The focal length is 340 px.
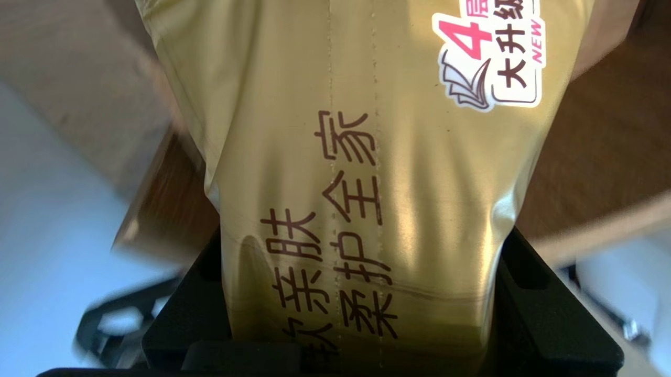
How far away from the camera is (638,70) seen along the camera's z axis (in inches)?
7.94

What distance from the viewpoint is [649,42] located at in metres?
0.202

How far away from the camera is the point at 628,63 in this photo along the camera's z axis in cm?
20.7

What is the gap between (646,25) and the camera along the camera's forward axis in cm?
20.5

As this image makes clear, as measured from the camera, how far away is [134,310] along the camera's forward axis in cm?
32.8

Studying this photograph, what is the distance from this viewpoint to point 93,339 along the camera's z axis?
325 millimetres

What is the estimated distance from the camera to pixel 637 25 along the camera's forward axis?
20.9cm
